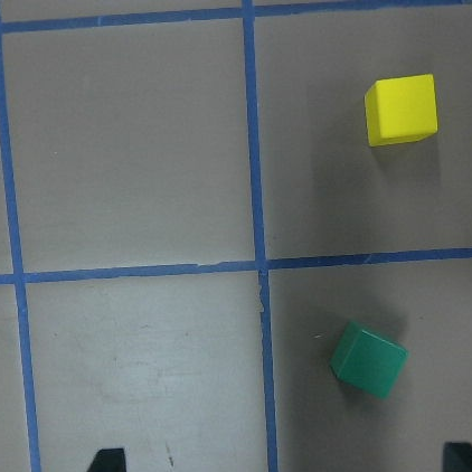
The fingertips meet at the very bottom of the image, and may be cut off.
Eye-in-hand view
Operator: Left or right of the gripper: the block seen at x=399, y=105? Reply in plain English.
Robot: For alignment with the block seen at x=399, y=105, the direction of travel is right.
Operator: What forward advance puts the fingertips level with the block seen at x=399, y=105? Reply in plain English.
Robot: Along the gripper's pointing direction, the block seen at x=399, y=105 lies ahead of the fingertips by 11.9 inches.
Operator: In the gripper's frame of reference, is the block seen at x=399, y=105 up or down from the jaws' axis, and how much? Reply in plain English.
Robot: The gripper's vertical error to the block seen at x=399, y=105, expressed in its own frame, is 6.5 inches up.
